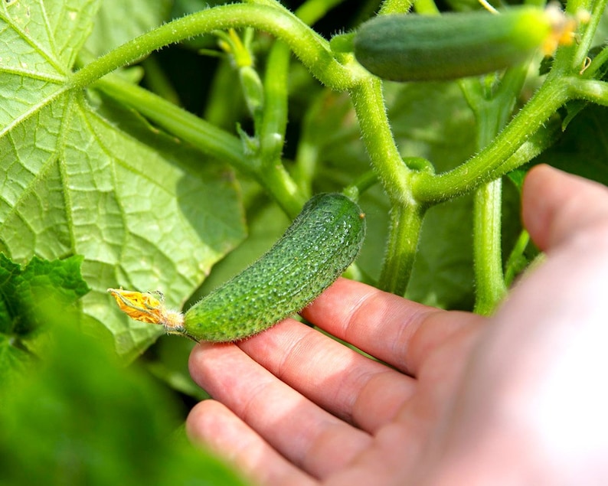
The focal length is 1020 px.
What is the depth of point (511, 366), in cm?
30.3
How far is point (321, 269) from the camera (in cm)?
39.3
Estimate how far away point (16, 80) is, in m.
0.420
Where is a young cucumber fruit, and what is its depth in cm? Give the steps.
Position in the image: (458, 41)
Edge pixels: (355, 53), (574, 27)
Apparent size = sqrt((574 - 355)^2 + (53 - 27)^2) = 221 px
Physical size: about 7.0 cm
Distance from the camera = focal length * physical size / apparent size = 1020 * 7.0 / 221 = 32.3 cm
